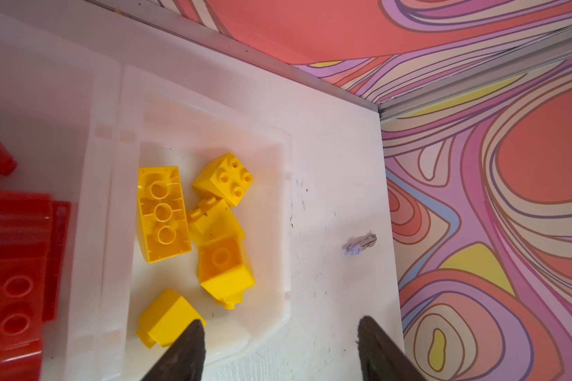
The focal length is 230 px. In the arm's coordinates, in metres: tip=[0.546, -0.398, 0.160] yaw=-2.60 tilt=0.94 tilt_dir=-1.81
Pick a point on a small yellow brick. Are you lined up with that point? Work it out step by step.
Small yellow brick: at (166, 318)
Where the gripper would land if lowered vertically: (173, 288)
Error right in the image ≈ -0.008 m
Error up in the image ≈ -0.016 m
Image right, in the arm's axes = (cos(yaw), sin(yaw)) = (cos(-2.60), sin(-2.60)) = (-0.857, -0.516)
Image up, in the arm's axes = (-sin(yaw), cos(yaw)) = (0.516, -0.857)
Move = error right * image right + error up * image up = -0.008 * (-0.857, -0.516) + (-0.016) * (0.516, -0.857) = (-0.001, 0.018) m
New position = tip + move = (0.546, -0.398) + (-0.001, 0.018) = (0.545, -0.380) m
Distance to move = sqrt((-0.001)^2 + 0.018^2) = 0.018 m
Lined up (within 0.02 m)? 0.018 < 0.02, so yes
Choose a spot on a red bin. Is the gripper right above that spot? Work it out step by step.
Red bin: at (95, 213)
Where the gripper would land if lowered vertically: (173, 288)
Error right in the image ≈ -0.057 m
Error up in the image ≈ 0.046 m
Image right, in the arm's axes = (cos(yaw), sin(yaw)) = (cos(-2.60), sin(-2.60)) = (-0.857, -0.516)
Image up, in the arm's axes = (-sin(yaw), cos(yaw)) = (0.516, -0.857)
Move = error right * image right + error up * image up = -0.057 * (-0.857, -0.516) + 0.046 * (0.516, -0.857) = (0.073, -0.010) m
New position = tip + move = (0.546, -0.398) + (0.073, -0.010) = (0.619, -0.408) m
Distance to move = sqrt(0.073^2 + (-0.010)^2) = 0.074 m
Lined up (within 0.02 m)? 0.074 >= 0.02, so no
